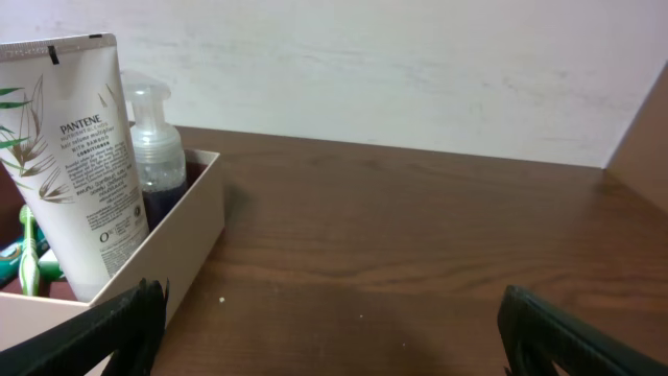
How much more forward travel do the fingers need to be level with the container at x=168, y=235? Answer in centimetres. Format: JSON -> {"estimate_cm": 14.0}
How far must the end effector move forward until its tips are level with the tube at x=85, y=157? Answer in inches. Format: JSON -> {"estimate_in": 3.9}
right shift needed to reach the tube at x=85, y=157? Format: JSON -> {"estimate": false}
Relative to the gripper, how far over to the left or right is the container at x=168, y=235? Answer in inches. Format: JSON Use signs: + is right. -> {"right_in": -4.8}
